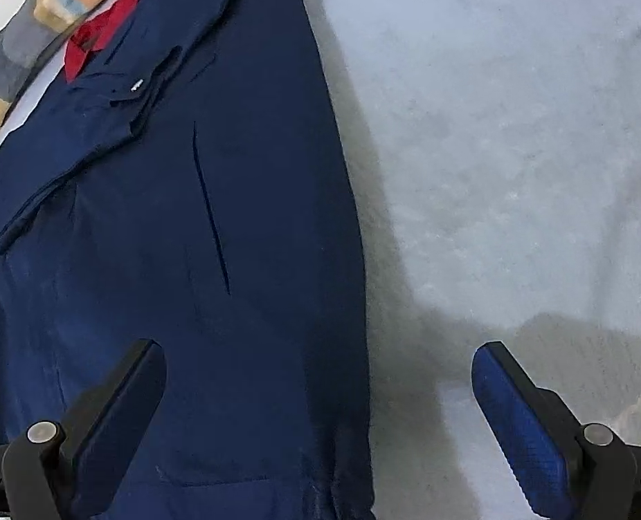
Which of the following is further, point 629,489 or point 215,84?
point 215,84

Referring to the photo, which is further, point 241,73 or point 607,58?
point 241,73

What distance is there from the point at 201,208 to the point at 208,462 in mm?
137

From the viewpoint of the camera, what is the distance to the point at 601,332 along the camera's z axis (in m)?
0.126

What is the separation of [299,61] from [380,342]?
0.168 metres

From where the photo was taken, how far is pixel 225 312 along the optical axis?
202mm

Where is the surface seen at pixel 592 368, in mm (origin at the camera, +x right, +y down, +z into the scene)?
(96, 40, 125)

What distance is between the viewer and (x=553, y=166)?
5.96 inches

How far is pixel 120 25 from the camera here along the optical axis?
41.6cm

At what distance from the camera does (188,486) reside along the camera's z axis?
183 millimetres

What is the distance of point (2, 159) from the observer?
1.598ft

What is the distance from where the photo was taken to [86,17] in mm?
627

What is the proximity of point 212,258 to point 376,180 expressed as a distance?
0.093 meters

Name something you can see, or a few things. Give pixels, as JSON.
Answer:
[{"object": "red collar", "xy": [102, 26]}]

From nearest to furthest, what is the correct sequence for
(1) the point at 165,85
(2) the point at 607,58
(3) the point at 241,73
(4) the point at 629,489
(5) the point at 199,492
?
(4) the point at 629,489 < (2) the point at 607,58 < (5) the point at 199,492 < (3) the point at 241,73 < (1) the point at 165,85

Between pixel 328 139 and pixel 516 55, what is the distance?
0.341 feet

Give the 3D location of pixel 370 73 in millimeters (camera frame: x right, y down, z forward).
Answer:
(28, -101, 214)

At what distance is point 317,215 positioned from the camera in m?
0.192
